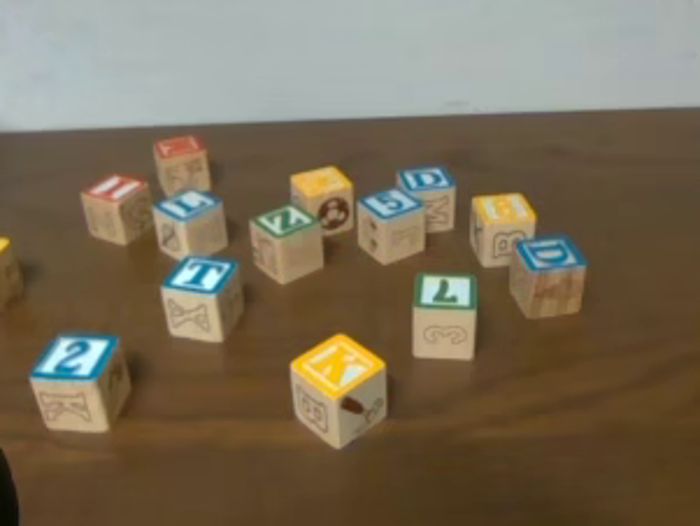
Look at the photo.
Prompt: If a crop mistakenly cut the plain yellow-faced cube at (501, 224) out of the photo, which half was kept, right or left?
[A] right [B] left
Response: B

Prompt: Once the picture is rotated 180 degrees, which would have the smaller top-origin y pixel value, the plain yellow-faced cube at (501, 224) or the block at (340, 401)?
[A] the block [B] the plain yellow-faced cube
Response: A

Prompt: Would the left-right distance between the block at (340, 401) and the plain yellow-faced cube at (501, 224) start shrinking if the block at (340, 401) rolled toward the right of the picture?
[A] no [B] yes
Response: B

